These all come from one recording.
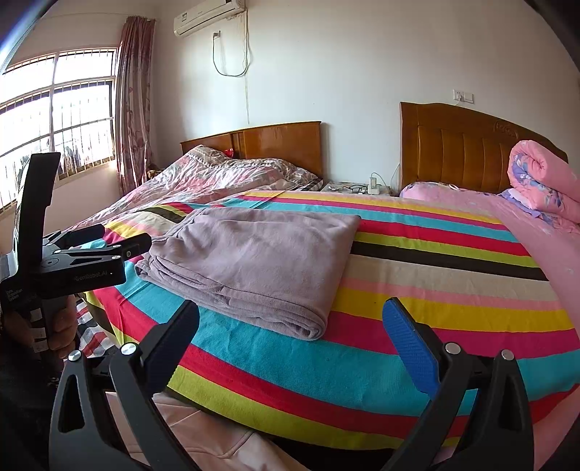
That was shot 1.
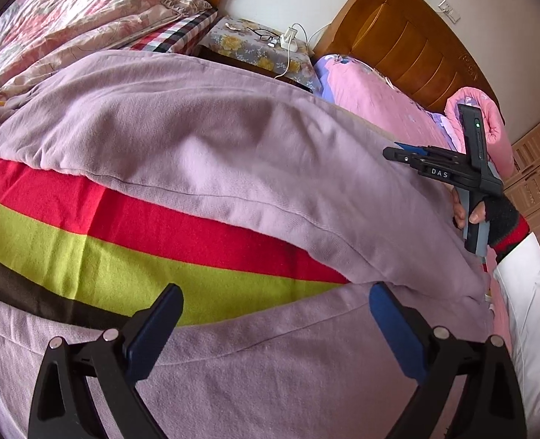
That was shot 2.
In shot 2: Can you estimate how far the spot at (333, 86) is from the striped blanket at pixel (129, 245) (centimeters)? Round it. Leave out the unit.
96
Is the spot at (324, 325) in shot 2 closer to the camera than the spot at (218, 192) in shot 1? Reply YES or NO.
YES
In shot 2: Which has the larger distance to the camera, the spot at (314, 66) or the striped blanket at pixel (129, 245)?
spot at (314, 66)
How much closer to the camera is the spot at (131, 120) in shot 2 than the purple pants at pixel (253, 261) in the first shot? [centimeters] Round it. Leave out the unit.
13
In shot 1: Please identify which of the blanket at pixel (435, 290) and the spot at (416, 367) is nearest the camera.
spot at (416, 367)
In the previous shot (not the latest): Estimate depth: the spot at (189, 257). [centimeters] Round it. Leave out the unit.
28
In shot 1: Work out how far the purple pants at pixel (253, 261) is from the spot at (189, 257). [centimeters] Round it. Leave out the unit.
10
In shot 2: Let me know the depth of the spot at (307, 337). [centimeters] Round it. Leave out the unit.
13
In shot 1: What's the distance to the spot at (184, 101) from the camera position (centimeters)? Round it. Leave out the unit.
180
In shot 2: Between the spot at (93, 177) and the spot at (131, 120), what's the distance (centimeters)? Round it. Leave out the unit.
5
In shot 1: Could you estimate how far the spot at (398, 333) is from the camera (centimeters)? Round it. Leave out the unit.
9
